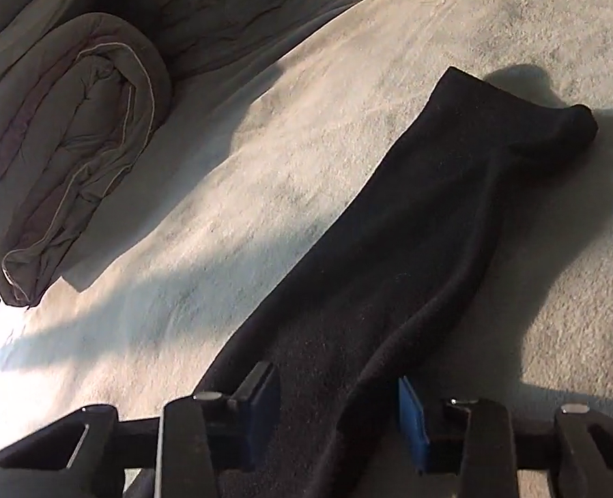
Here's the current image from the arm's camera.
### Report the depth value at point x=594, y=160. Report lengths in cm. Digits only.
14.9

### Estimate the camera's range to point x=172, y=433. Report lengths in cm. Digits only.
8.0

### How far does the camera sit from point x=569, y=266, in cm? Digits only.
13.6

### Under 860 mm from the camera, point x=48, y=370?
Yes

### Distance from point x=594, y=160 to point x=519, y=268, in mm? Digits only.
47

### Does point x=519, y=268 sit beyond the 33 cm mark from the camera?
No

